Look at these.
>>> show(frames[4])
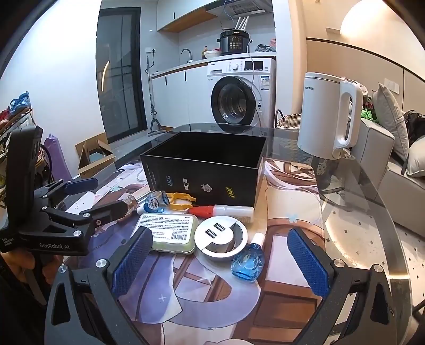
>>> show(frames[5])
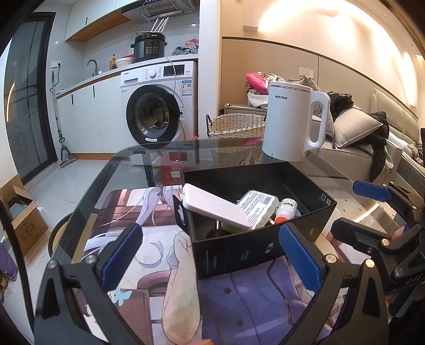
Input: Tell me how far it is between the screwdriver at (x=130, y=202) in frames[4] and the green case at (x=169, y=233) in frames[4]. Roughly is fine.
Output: Approximately 8 cm.
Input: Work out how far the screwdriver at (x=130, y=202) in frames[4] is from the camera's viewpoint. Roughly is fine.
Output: Approximately 21 cm.
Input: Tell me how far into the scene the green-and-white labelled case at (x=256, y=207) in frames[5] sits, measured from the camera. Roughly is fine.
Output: Approximately 22 cm.
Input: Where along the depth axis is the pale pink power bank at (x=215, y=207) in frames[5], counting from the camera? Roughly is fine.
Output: Approximately 18 cm.
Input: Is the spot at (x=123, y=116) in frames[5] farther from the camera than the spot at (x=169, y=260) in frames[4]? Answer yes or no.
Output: Yes.
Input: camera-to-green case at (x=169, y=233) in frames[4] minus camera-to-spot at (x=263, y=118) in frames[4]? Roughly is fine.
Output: Approximately -101 cm.
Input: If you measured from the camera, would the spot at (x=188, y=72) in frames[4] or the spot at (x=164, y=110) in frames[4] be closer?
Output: The spot at (x=188, y=72) in frames[4].
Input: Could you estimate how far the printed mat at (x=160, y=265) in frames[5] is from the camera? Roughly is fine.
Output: Approximately 18 cm.
